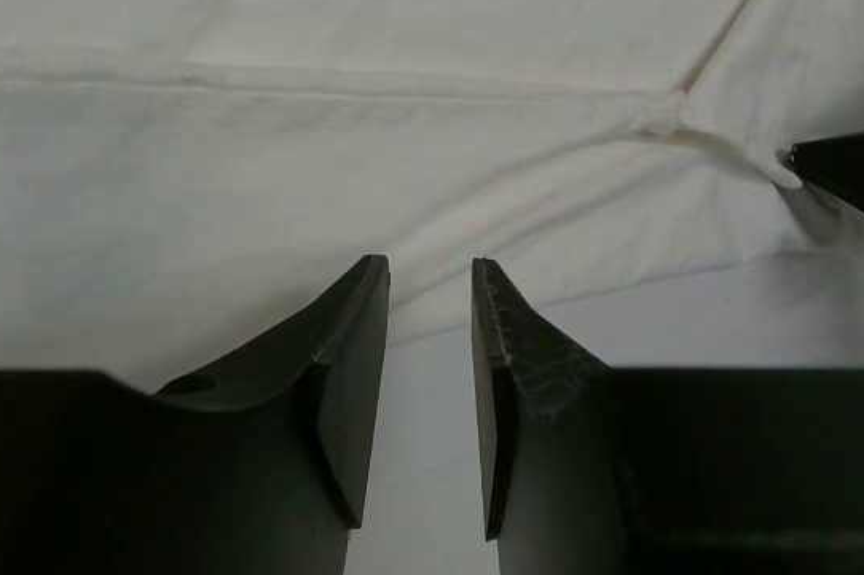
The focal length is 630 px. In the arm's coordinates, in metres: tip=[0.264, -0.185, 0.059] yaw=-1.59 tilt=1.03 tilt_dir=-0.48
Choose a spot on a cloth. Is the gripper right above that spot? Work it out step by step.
Cloth: at (268, 48)
Spot straight below the gripper: (340, 257)
Offset right in the picture: about -0.023 m
Offset up in the picture: about 0.060 m
Picture right, in the arm's axes = (cos(yaw), sin(yaw)) = (cos(-1.59), sin(-1.59)) = (-0.019, -1.000)
Picture up, in the arm's axes = (-sin(yaw), cos(yaw)) = (1.000, -0.019)
Move = offset right * picture right + offset up * picture up = -0.023 * (-0.019, -1.000) + 0.060 * (1.000, -0.019) = (0.060, 0.022) m
New position = tip + move = (0.264, -0.185) + (0.060, 0.022) = (0.324, -0.163) m
Distance to move = sqrt(0.060^2 + 0.022^2) = 0.064 m
Lined up (within 0.02 m)? 0.064 >= 0.02, so no
